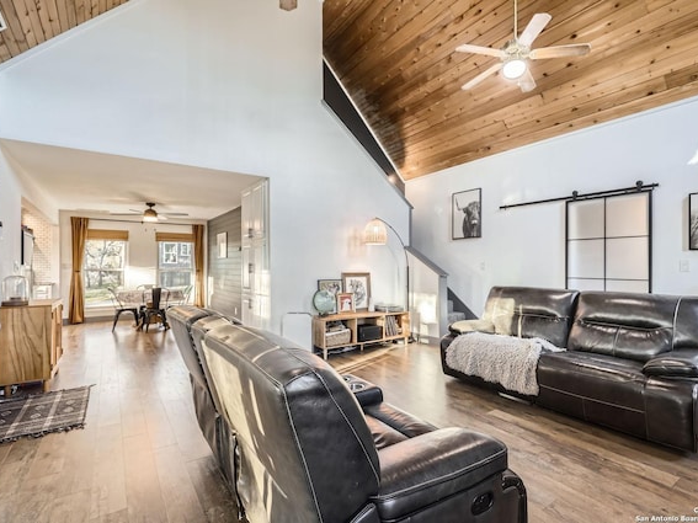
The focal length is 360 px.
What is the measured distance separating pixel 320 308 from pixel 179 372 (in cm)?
184

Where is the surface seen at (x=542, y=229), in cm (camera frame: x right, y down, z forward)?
(273, -45, 503)

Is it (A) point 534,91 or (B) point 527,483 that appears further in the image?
(A) point 534,91

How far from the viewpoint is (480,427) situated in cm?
268

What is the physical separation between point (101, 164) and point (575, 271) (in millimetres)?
5978

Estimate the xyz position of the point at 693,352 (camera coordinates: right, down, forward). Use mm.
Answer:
(2382, 629, 2436)

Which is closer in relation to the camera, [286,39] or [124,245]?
[286,39]

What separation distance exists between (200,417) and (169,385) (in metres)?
1.56

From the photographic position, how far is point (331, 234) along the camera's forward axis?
530 cm

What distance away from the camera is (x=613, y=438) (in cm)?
249

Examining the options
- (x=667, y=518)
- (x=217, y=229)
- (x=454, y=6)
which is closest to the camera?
(x=667, y=518)

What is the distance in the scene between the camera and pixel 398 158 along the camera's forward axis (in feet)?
22.4

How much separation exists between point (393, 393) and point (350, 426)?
106 inches

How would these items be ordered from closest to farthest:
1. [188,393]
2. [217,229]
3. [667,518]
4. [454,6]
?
[667,518] < [188,393] < [454,6] < [217,229]

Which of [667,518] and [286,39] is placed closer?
[667,518]

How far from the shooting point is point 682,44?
3366 mm

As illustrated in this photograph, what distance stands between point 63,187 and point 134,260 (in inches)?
138

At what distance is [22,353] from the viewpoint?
3.40 metres

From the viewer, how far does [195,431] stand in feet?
8.85

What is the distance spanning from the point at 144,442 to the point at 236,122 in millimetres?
3602

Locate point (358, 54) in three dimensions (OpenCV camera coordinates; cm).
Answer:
(15, -313, 544)

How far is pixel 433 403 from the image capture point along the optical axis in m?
3.19

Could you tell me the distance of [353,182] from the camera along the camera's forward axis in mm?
5531
